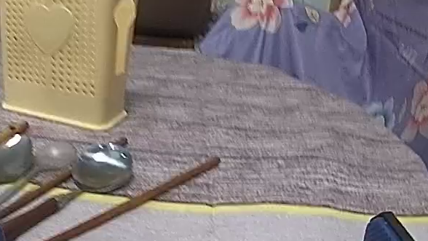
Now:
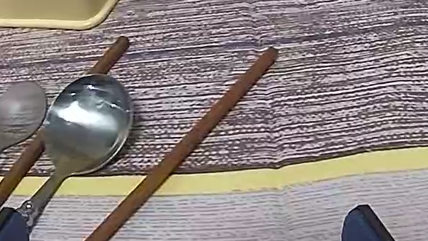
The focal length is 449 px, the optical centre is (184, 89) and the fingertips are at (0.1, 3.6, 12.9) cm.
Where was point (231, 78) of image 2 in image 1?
[190, 167]
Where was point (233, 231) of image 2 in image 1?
[183, 227]
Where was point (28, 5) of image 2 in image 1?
[60, 106]
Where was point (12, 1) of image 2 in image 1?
[50, 101]
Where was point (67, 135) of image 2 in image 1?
[92, 168]
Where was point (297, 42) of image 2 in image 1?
[232, 159]
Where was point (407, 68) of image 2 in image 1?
[298, 175]
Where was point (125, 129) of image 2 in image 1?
[127, 171]
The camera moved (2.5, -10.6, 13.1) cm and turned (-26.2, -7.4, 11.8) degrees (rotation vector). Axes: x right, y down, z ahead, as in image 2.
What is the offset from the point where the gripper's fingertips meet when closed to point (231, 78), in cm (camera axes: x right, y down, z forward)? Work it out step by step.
In image 1: (190, 167)
Lens distortion: small
With the camera's turn undone = (190, 167) rotated by (26.2, 7.4, -11.8) degrees = (245, -51)
Parallax in y = -51 - 78 = -129 px
Pixels from centre = -51 - 89 = -140 px
Depth = (focal length · move down - pixels from centre · move ahead) / parallax = (449 · (-10.6) - (-140) · 13.1) / (-129) = (-4759.4 - (-1834)) / (-129) = -2925.4 / (-129) = 22.7 cm
Right of the camera = (x - centre x) · depth / focal length = (231 - 184) · 22.7 / 449 = 2.4 cm
Down from the camera = (y - centre y) · depth / focal length = (78 - 89) · 22.7 / 449 = -0.6 cm
From the fingertips = (right, down, depth) - fingertips = (2.4, -0.6, 22.7) - (0.1, 3.6, 12.9) = (2.3, -4.2, 9.8) cm
Between the fingers? no
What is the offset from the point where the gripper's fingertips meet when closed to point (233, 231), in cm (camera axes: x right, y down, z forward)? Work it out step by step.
In image 1: (183, 227)
Lens distortion: small
With the camera's turn undone = (183, 227) rotated by (26.2, 7.4, -11.8) degrees = (248, 10)
Parallax in y = 10 - 231 = -221 px
Pixels from centre = 10 - 89 = -79 px
Depth = (focal length · move down - pixels from centre · move ahead) / parallax = (449 · (-10.6) - (-79) · 13.1) / (-221) = (-4759.4 - (-1034.9)) / (-221) = -3724.5 / (-221) = 16.9 cm
Right of the camera ≈ 1.9 cm
Down from the camera ≈ 5.5 cm
From the fingertips = (right, down, depth) - fingertips = (1.9, 5.5, 16.9) - (0.1, 3.6, 12.9) = (1.8, 1.9, 4.0) cm
Between the fingers? no
